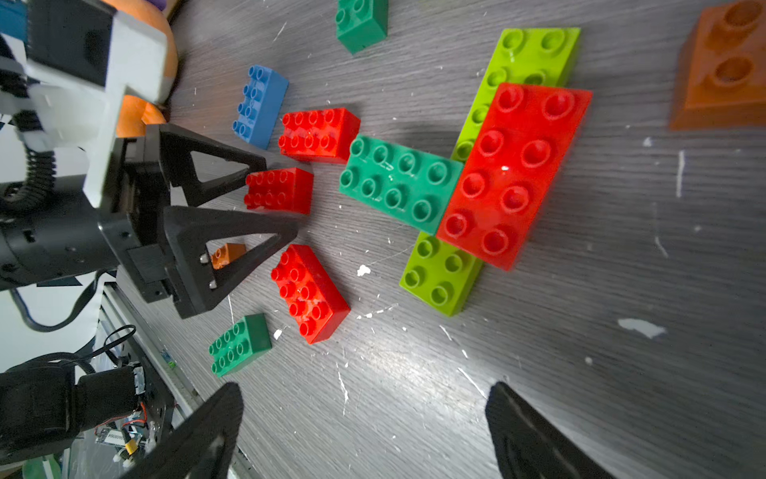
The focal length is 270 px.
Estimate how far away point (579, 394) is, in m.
0.115
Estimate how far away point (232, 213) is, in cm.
17.3
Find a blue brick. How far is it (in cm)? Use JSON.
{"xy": [264, 90], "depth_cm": 24.4}
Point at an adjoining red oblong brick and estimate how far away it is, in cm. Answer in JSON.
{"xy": [533, 120], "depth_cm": 10.0}
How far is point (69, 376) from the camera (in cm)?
33.1
